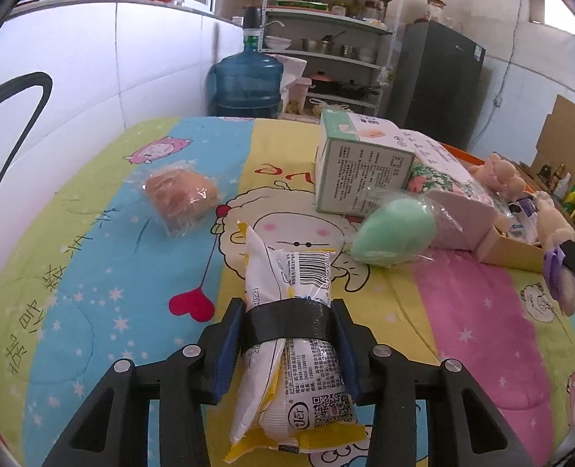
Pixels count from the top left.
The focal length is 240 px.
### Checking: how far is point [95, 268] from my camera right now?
Approximately 13.2 centimeters.

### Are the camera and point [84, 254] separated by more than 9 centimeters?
Yes.

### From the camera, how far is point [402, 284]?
Approximately 14.8 centimeters.

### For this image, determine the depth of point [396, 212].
Approximately 13.9 centimeters.

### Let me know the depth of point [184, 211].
Approximately 14.3 centimeters.

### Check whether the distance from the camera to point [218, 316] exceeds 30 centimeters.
No.

